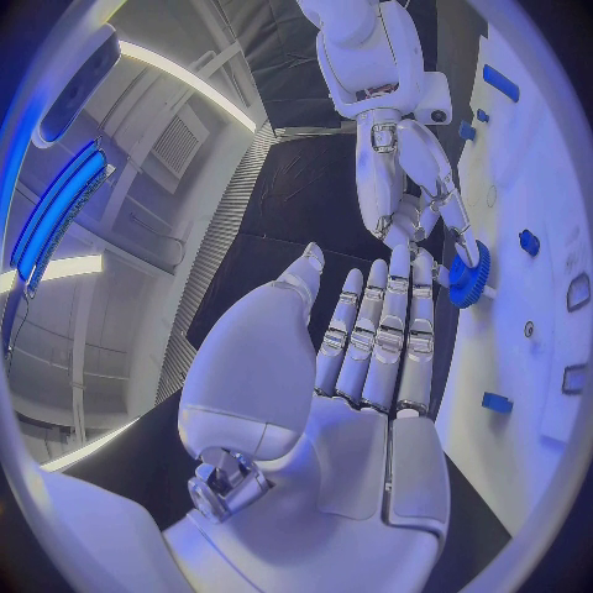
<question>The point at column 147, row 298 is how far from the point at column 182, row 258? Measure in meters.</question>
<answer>0.51 m</answer>
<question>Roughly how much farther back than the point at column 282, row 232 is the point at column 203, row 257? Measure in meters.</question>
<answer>0.33 m</answer>
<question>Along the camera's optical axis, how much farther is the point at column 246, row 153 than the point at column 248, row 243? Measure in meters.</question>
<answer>0.37 m</answer>
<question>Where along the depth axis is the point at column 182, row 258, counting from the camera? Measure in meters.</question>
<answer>1.38 m</answer>
